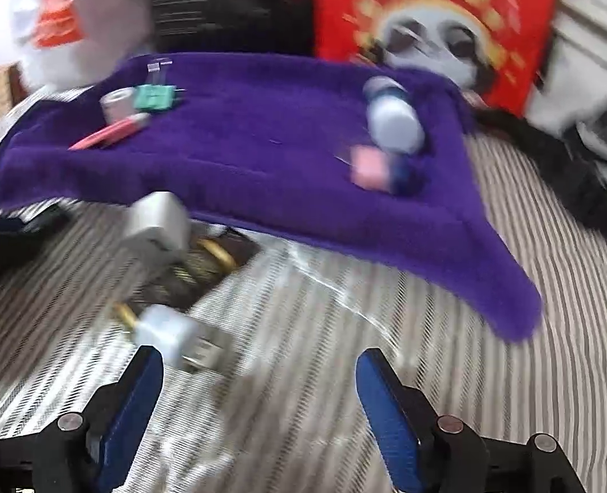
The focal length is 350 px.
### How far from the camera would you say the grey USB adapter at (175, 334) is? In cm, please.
Looks like 12.8 cm.

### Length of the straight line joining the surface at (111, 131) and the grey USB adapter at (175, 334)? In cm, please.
Approximately 20.6 cm.

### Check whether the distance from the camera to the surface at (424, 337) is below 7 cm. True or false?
false

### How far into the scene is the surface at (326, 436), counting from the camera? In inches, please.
I'd estimate 4.8 in.

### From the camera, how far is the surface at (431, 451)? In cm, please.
It's 6.7 cm away.

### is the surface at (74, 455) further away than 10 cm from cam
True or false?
false

